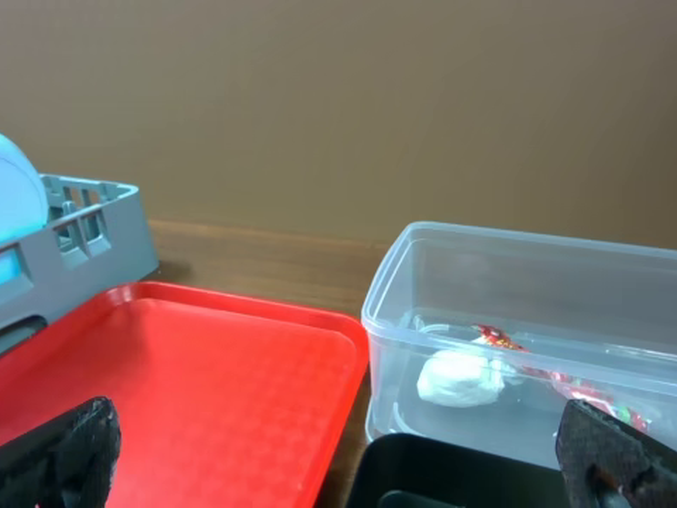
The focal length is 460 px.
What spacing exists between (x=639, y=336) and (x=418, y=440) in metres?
0.247

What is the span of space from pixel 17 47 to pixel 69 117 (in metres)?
0.115

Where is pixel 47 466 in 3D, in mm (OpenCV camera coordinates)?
(-46, 34, 72)

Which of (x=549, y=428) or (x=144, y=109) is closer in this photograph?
(x=549, y=428)

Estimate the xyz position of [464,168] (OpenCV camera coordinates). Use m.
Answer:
(0.157, -0.106, 0.569)

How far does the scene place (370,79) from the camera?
21.78 inches

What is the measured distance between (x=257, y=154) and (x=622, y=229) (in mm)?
476

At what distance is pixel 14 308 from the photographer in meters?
0.401

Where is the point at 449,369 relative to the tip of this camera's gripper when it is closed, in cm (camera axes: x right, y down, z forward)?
(6.5, 3.3, 17.3)

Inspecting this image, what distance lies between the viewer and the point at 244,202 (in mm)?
669

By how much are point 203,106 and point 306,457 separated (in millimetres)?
488

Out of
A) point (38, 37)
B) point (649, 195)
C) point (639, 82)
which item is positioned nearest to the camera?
point (639, 82)

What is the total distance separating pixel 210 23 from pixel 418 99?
277 millimetres

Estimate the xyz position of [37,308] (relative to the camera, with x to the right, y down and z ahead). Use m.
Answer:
(-0.279, 0.050, 0.420)

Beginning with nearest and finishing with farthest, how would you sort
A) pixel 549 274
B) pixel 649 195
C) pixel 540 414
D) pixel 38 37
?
1. pixel 540 414
2. pixel 549 274
3. pixel 649 195
4. pixel 38 37

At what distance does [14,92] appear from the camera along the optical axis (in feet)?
2.259

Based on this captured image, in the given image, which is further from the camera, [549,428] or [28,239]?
[28,239]

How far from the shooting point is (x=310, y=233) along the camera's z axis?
654 millimetres

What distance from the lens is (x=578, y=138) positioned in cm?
52.3

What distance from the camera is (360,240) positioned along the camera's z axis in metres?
0.632

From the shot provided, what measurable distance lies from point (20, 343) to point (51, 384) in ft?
0.212

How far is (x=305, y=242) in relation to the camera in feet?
2.059

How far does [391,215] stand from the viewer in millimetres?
620

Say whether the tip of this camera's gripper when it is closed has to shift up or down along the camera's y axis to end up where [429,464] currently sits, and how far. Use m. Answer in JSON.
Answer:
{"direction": "down", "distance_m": 0.093}

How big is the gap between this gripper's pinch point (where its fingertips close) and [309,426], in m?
0.255

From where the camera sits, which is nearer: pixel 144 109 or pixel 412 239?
pixel 412 239

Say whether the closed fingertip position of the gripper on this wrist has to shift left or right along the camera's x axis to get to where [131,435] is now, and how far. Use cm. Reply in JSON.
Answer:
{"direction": "left", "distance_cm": 14.7}
